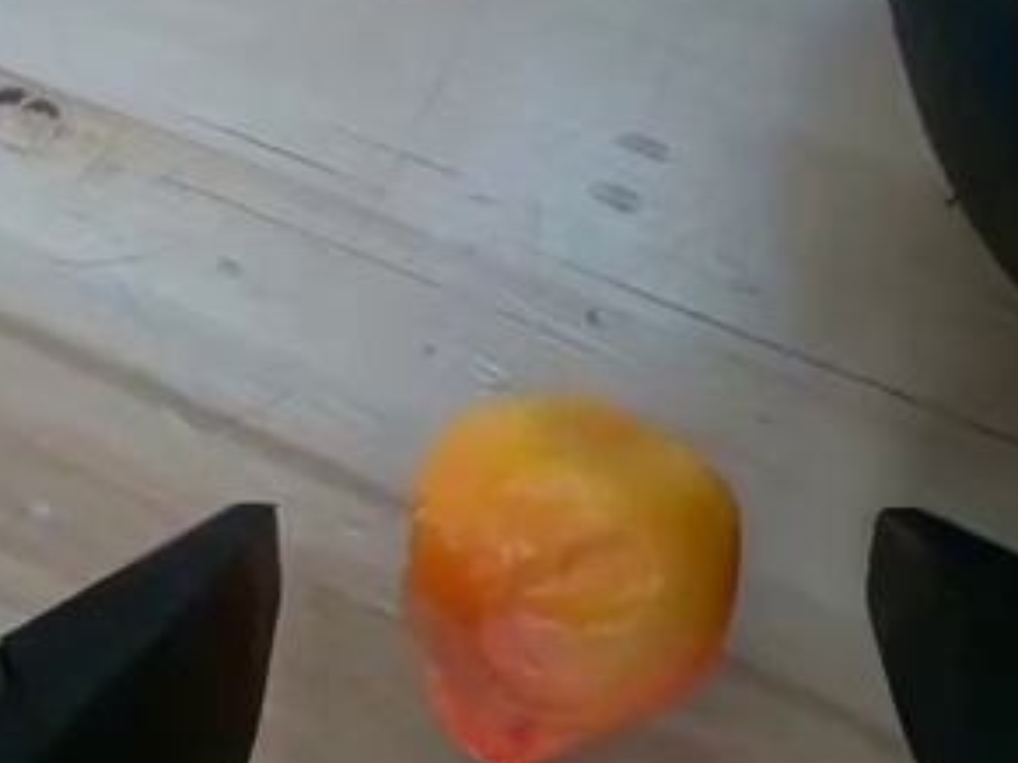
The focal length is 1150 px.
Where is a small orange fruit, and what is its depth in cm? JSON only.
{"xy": [568, 582], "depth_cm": 9.2}
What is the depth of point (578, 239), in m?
0.123
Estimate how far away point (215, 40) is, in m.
0.133
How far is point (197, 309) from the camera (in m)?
0.129
